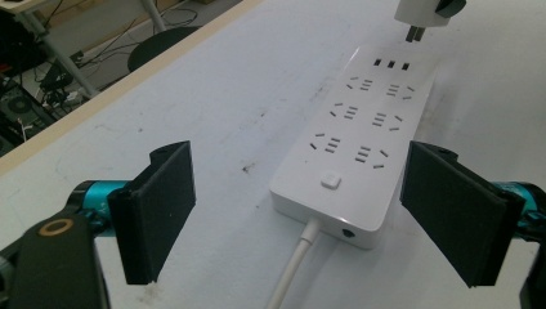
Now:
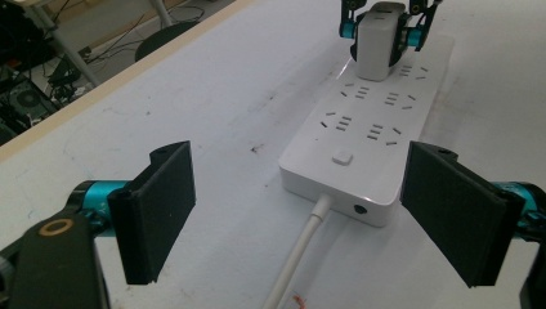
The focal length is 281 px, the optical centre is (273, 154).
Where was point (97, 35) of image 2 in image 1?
[89, 39]
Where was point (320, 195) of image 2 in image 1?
[309, 218]
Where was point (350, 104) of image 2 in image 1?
[339, 125]
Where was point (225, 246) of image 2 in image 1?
[217, 269]
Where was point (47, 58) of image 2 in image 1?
[38, 63]
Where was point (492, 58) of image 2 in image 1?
[477, 75]
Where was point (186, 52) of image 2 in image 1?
[178, 65]
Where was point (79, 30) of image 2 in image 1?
[70, 35]
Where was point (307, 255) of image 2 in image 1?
[297, 278]
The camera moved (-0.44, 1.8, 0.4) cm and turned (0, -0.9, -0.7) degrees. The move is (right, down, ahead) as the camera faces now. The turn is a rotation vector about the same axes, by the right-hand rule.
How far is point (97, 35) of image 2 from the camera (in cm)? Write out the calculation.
Match in image 1: (89, 39)
Lens distortion: small
With the camera's turn undone = (89, 39) rotated by (0, 0.9, 0.7) degrees = (97, 38)
Shift in y = 38 − 35 = 3 px, too small to triangulate
Depth by eye ≈ 156.7 cm
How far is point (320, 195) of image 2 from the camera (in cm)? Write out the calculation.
Match in image 1: (309, 218)
Lens distortion: small
With the camera's turn undone = (309, 218) rotated by (0, 0.9, 0.7) degrees = (313, 219)
Shift in y = 219 − 195 = 24 px
Pixels from centre = 219 − 154 = 65 px
Depth = (focal length × move down − pixels from centre × move ahead) ÷ shift = (281 × 1.8 − 65 × 0.4) ÷ 24 = (505.8 − 26) ÷ 24 = 479.8 ÷ 24 = 20.0 cm
